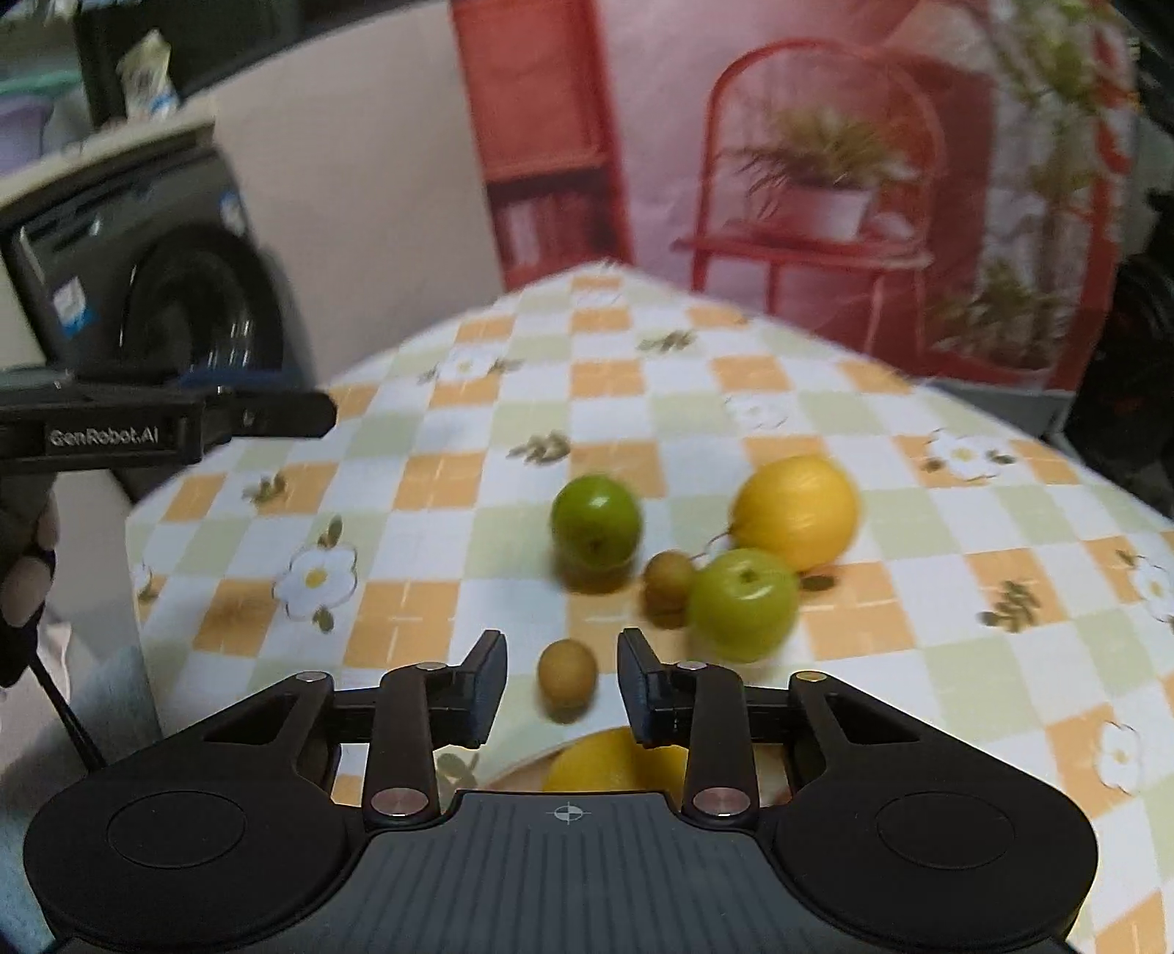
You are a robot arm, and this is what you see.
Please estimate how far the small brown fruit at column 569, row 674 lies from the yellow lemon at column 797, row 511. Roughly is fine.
12 cm.
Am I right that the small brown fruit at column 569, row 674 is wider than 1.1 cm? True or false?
True.
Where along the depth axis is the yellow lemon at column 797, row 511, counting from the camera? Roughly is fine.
22 cm.
